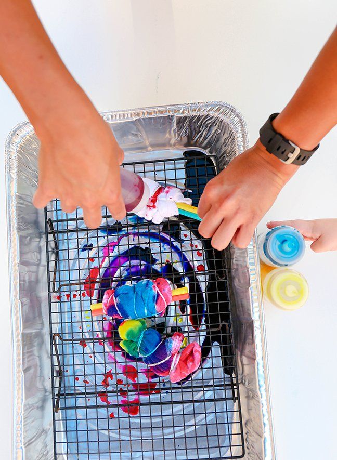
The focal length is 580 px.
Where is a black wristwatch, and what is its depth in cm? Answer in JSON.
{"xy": [283, 145], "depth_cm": 60.3}
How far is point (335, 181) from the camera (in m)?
0.77
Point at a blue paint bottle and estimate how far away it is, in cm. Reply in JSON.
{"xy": [281, 246], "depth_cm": 71.6}
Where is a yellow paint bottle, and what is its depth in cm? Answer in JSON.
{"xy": [285, 288], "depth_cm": 73.6}
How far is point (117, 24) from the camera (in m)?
0.80
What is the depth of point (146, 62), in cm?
79.5
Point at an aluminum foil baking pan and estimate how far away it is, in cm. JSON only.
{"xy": [34, 287], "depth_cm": 72.8}
